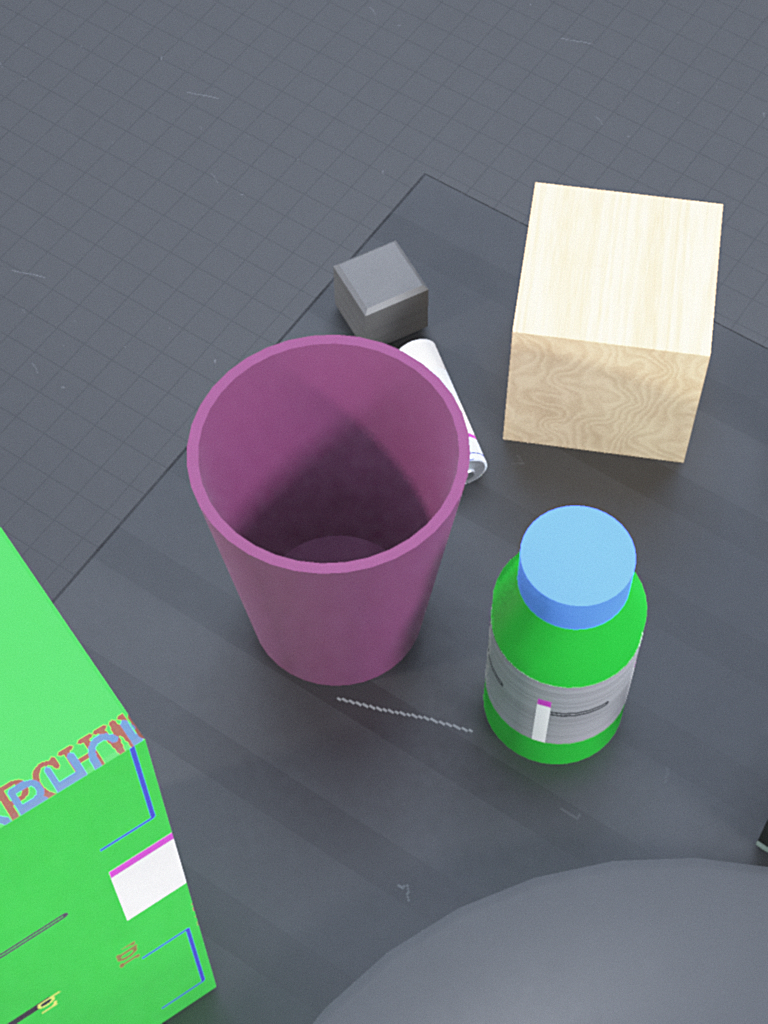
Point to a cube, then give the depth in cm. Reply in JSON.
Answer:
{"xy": [381, 294], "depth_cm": 60.5}

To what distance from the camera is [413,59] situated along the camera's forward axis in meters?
1.716

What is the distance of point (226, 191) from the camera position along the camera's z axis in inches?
64.40

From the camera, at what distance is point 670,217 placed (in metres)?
0.575

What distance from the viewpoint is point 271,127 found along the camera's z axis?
1674mm

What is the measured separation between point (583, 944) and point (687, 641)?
4.30 inches

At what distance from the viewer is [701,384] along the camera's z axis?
56.0 centimetres

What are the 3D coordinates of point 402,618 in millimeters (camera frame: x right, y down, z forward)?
(5, 30, 525)

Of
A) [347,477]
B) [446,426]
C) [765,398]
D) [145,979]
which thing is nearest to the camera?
[145,979]

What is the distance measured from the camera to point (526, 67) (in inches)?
67.34

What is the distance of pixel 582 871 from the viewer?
502 mm

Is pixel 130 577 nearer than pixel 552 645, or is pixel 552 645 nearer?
pixel 552 645

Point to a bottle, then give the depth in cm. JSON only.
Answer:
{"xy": [564, 637], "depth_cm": 48.6}

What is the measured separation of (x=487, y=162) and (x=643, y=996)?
4.055ft

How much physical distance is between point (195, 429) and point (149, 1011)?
156mm

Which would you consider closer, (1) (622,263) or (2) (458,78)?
(1) (622,263)

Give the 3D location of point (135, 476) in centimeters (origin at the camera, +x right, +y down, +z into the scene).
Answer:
(-20.0, -2.9, 148.3)

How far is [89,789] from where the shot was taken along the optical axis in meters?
0.368

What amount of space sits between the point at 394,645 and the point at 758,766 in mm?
113
